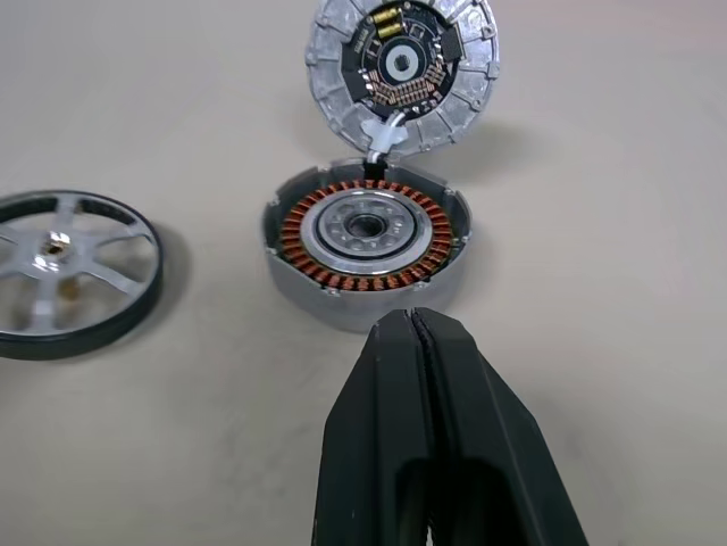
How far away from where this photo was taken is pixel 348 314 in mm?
179

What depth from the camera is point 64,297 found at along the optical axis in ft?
0.642

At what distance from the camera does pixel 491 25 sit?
20.6 centimetres

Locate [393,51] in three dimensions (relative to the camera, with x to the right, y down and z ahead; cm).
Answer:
(1.7, -10.6, 21.3)

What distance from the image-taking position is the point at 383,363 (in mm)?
72

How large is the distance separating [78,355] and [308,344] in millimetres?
93

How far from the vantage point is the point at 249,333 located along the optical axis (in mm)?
189

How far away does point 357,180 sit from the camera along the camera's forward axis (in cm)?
22.6

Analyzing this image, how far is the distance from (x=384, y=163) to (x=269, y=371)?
11.7cm

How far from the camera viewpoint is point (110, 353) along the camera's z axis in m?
0.182

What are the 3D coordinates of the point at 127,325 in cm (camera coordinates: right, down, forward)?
(-9.4, 2.1, 18.3)

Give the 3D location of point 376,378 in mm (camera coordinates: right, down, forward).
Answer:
(3, 16, 69)

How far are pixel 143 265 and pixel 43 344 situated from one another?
55mm

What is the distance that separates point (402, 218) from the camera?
205 mm

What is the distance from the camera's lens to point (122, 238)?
8.10 inches

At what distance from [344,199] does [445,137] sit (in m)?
0.060

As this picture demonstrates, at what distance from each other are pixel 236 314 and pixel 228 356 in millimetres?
22

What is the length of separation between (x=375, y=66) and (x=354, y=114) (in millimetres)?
24
